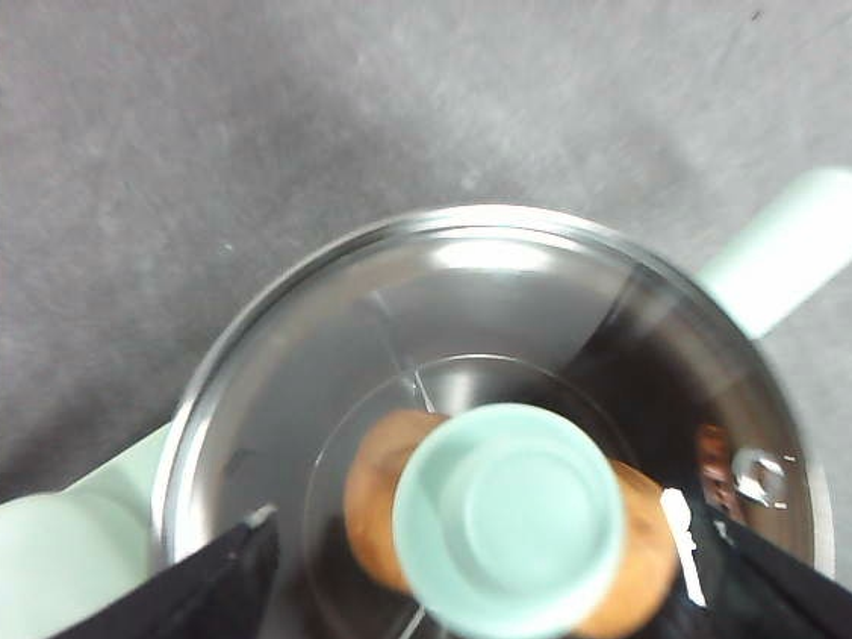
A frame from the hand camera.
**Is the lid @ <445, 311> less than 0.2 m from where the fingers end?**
Yes

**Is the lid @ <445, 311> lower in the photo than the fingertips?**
No

